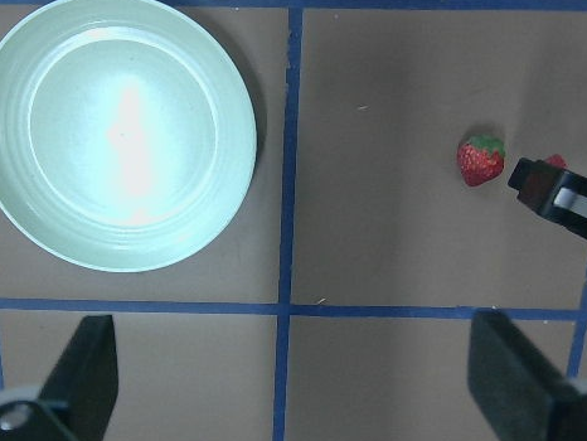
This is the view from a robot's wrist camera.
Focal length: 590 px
In this photo, the way the small red strawberry at (481, 155) must go, left or right, to reach the plate at (115, 126) is left.
The vertical direction in the image that takes the gripper away from the plate at (115, 126) is down.
